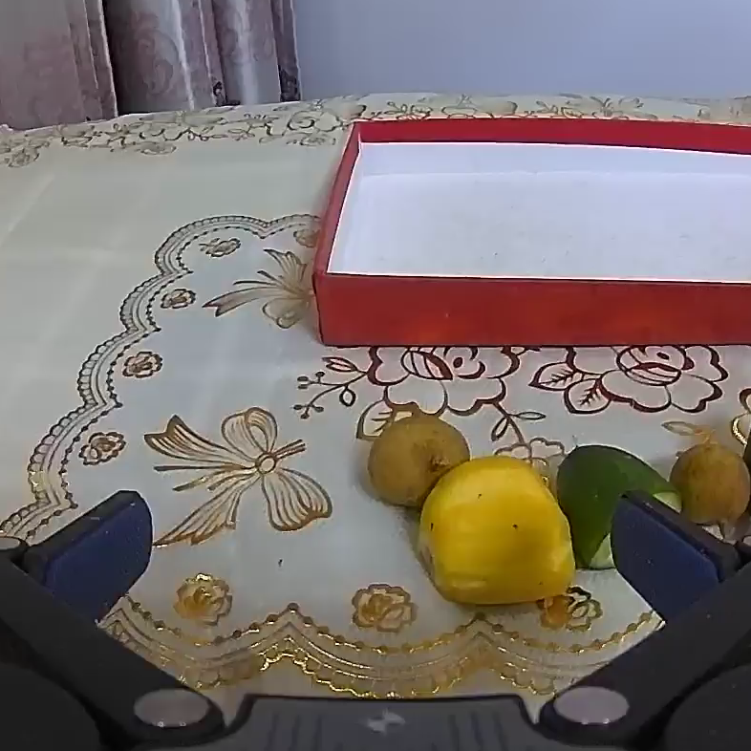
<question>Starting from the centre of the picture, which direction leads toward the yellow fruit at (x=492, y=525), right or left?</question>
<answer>right</answer>
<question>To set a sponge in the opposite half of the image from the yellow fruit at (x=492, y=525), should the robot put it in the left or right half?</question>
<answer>left</answer>
